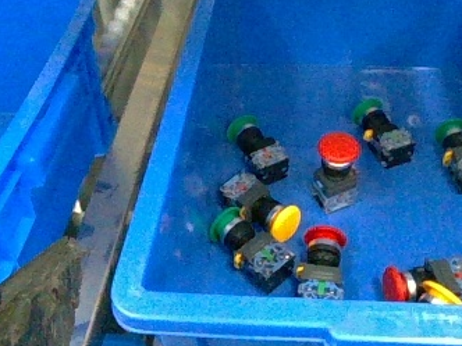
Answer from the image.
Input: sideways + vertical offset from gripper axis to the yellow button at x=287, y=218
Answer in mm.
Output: Right by 25 mm / down by 249 mm
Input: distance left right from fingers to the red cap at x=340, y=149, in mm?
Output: Right by 73 mm
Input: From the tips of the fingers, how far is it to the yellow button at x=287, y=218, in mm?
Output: 409 mm
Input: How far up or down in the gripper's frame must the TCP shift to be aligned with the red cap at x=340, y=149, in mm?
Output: Down by 196 mm
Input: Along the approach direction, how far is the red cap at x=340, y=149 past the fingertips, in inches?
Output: 14.0 in
